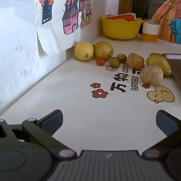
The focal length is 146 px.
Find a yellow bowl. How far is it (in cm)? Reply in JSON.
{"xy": [120, 27], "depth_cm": 60.4}
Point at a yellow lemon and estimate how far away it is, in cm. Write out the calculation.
Pixel: (84, 51)
Opposite edges: (73, 51), (93, 51)
Size in the image = 93 - 73 = 20 px
Physical size ~ 5.5 cm
Distance from the camera = focal length * physical size / size in the image = 146 * 5.5 / 20 = 40.1 cm
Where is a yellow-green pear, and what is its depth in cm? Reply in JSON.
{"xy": [103, 50], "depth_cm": 40.5}
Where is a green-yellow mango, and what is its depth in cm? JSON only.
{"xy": [158, 61], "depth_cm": 34.9}
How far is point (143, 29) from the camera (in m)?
0.658
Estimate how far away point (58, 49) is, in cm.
32.8
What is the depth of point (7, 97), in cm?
20.8
